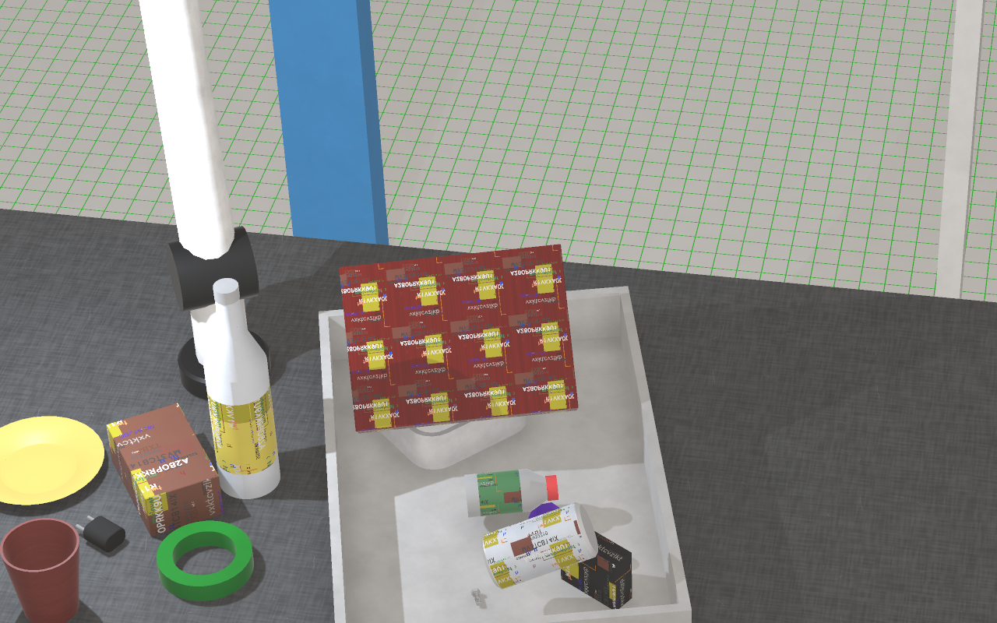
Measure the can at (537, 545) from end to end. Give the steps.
True size ≈ 13.0 cm
Edge pixels: (485, 564), (592, 527)
Size in the image = √((592 − 485)² + (564 − 527)²) = 113 px
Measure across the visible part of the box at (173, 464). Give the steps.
True size ≈ 10.5 cm
Edge pixels: (126, 489), (203, 449)
Size in the image = √((203 − 126)² + (489 − 449)²) = 87 px
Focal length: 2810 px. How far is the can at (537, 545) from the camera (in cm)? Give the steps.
Depth = focal length × true size / size in the image = 2810 × 13.0 / 113 = 323.3 cm
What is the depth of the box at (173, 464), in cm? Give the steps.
Depth = focal length × true size / size in the image = 2810 × 10.5 / 87 = 339.1 cm
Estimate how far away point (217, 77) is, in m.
5.81
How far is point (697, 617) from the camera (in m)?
3.25
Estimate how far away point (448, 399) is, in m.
3.40
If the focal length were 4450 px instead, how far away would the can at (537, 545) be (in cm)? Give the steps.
Depth = focal length × true size / size in the image = 4450 × 13.0 / 113 = 511.9 cm
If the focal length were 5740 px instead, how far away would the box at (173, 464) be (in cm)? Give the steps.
Depth = focal length × true size / size in the image = 5740 × 10.5 / 87 = 692.8 cm
